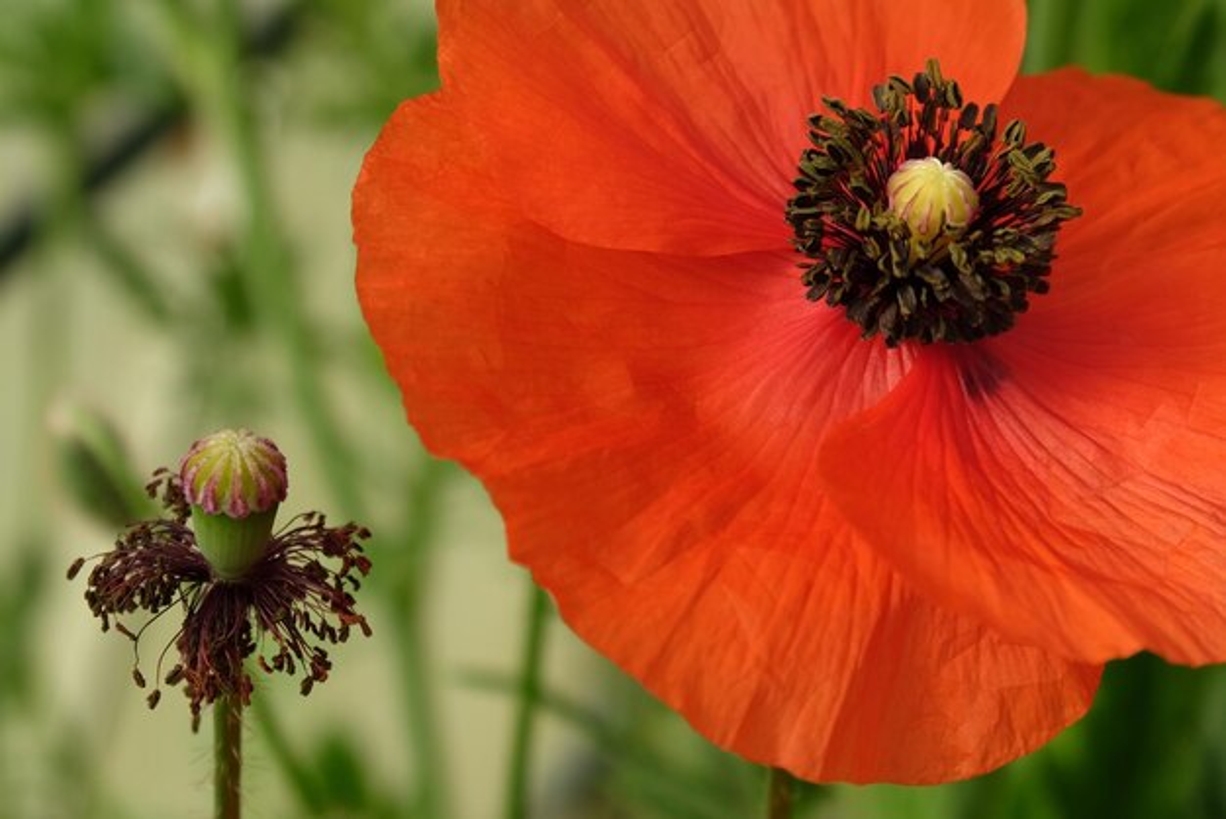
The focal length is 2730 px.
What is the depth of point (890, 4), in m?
0.261
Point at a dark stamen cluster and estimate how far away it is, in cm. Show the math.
Location: (884, 240)
Endpoints: (805, 151), (1046, 281)
Apparent span = sqrt((1046 - 805)^2 + (281 - 151)^2) = 274 px
Real span: about 2.5 cm
Distance from the camera = focal length * real span / apparent span = 2730 * 2.5 / 274 = 24.9 cm
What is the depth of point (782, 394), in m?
0.244
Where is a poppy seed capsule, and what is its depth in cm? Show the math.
Location: (234, 498)
Endpoints: (232, 578), (235, 430)
Apparent span = sqrt((235 - 232)^2 + (578 - 430)^2) = 148 px
Real span: about 1.1 cm
Distance from the camera = focal length * real span / apparent span = 2730 * 1.1 / 148 = 20.3 cm
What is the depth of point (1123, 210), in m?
0.259
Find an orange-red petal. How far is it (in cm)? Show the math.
Location: (684, 477)
Endpoints: (367, 165), (995, 765)
Apparent span = sqrt((995 - 367)^2 + (765 - 165)^2) = 869 px
Real span: about 7.1 cm
Distance from the camera = focal length * real span / apparent span = 2730 * 7.1 / 869 = 22.3 cm
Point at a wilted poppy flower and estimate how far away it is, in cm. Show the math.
Location: (230, 575)
Endpoints: (124, 531), (367, 633)
Apparent span = sqrt((367 - 124)^2 + (633 - 531)^2) = 264 px
Real span: about 2.1 cm
Distance from the camera = focal length * real span / apparent span = 2730 * 2.1 / 264 = 21.7 cm
